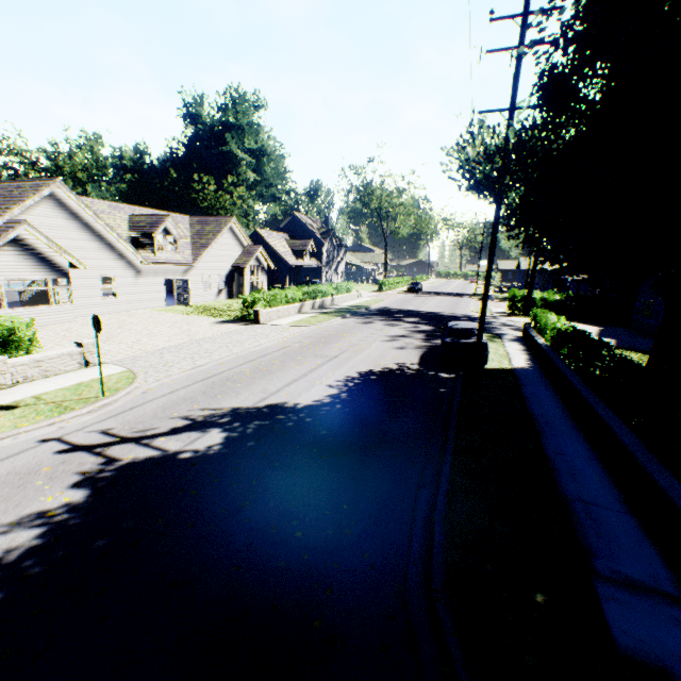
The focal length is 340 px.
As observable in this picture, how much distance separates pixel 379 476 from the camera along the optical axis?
6.80m

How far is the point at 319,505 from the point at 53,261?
2093cm

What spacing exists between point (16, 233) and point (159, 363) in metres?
11.2

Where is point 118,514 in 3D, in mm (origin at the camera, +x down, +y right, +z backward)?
(2778, -3543, -5438)

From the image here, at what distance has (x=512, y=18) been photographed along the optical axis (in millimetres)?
10398

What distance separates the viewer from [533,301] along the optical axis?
106 ft

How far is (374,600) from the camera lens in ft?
13.9

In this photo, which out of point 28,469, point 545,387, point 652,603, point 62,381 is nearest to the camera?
point 652,603

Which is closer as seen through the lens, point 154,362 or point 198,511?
point 198,511

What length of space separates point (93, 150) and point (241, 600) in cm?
8688

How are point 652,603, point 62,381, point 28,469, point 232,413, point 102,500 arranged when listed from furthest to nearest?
point 62,381
point 232,413
point 28,469
point 102,500
point 652,603

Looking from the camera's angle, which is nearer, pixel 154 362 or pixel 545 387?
pixel 545 387

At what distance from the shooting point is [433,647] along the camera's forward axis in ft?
12.3

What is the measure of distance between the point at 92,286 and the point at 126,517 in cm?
2124

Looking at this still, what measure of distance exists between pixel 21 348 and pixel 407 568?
12951 millimetres

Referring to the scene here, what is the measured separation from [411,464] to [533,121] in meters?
10.0

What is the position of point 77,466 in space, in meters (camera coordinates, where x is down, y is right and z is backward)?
(2.44, -5.09, -6.59)

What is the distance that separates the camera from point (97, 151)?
2611 inches

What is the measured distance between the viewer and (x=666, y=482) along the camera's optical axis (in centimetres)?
564

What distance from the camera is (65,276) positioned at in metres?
19.0

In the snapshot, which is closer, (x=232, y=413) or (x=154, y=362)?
(x=232, y=413)

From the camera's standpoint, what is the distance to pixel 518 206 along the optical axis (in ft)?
38.8

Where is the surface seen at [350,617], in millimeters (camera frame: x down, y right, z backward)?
(3279, 120, -4027)
